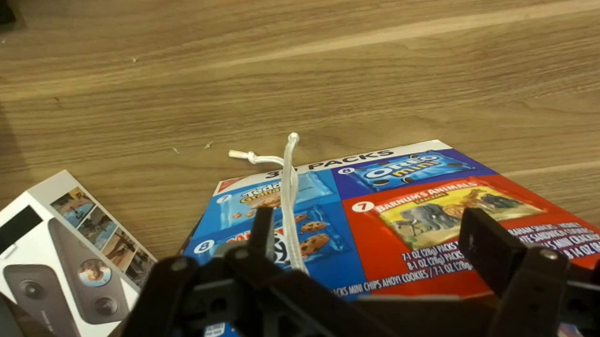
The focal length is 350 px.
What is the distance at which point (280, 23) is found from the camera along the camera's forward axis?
321mm

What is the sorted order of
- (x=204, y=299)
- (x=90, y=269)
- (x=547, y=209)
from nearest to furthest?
(x=204, y=299)
(x=547, y=209)
(x=90, y=269)

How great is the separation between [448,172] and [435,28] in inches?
5.61

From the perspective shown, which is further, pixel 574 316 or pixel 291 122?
pixel 291 122

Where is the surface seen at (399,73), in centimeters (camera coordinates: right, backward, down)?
(9.6, -33.7, -9.2)

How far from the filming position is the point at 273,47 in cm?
32.9

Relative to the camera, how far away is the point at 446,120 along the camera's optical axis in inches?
13.88

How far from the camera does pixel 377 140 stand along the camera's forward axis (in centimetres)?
36.0

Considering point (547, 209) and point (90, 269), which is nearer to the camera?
point (547, 209)

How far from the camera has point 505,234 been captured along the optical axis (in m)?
0.130

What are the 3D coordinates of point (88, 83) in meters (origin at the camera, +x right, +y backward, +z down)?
(-0.204, -0.338, -0.082)

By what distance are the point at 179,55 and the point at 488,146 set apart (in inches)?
12.66

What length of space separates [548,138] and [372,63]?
0.661 feet

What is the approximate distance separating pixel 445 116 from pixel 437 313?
0.299 m

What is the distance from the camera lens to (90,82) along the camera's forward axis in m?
0.338

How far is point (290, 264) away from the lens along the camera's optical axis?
0.201 metres

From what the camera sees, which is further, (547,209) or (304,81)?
(304,81)

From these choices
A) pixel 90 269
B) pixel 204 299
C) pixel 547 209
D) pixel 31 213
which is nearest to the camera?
pixel 204 299

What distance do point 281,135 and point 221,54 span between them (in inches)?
3.80

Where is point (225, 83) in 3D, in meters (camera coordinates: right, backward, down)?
(-0.072, -0.339, -0.082)

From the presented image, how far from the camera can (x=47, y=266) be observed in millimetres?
343

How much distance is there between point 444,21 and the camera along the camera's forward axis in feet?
1.056

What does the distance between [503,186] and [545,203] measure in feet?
0.108
